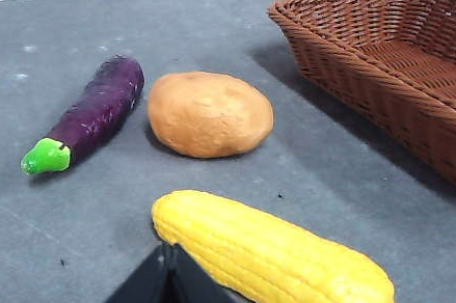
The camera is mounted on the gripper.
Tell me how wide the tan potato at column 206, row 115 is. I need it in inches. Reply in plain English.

The true width of the tan potato at column 206, row 115 is 2.4 in.

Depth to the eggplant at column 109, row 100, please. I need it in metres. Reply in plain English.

The camera is separated from the eggplant at column 109, row 100 by 0.367 m.

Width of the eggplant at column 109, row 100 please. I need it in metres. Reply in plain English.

Side to side, the width of the eggplant at column 109, row 100 is about 0.037 m.

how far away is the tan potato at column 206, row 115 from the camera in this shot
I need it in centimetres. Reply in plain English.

The distance from the camera to the tan potato at column 206, row 115 is 32.2 cm.

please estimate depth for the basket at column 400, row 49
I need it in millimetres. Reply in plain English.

From the lens, the basket at column 400, row 49 is about 487 mm away.

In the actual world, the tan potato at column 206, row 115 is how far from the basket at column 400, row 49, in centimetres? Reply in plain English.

Straight-line distance, the tan potato at column 206, row 115 to the basket at column 400, row 49: 28.1 cm.

